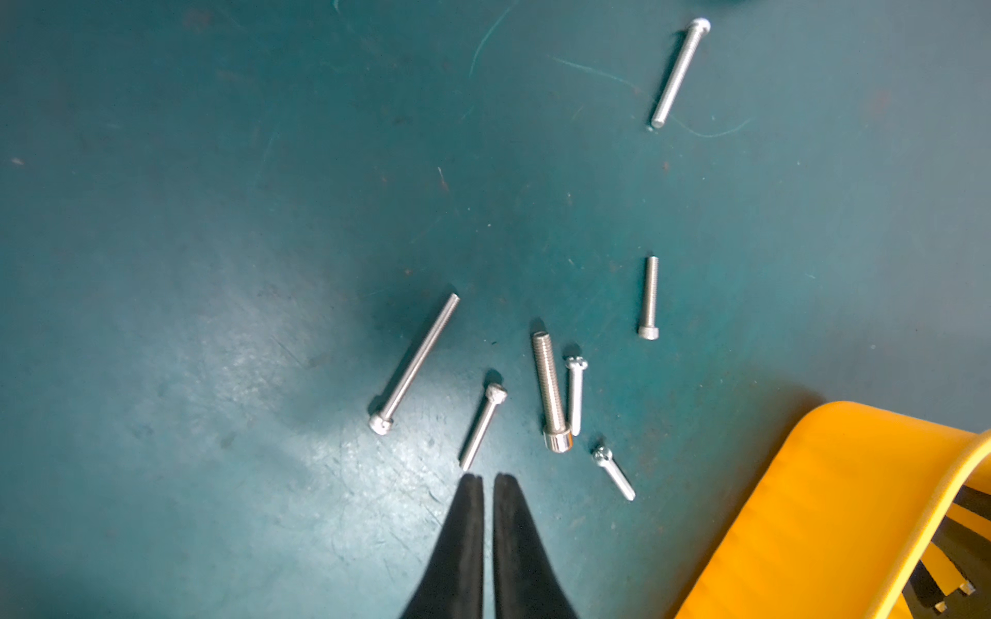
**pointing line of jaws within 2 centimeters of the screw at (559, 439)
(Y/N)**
N

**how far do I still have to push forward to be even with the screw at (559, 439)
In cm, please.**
Roughly 4 centimeters ahead of the tips.

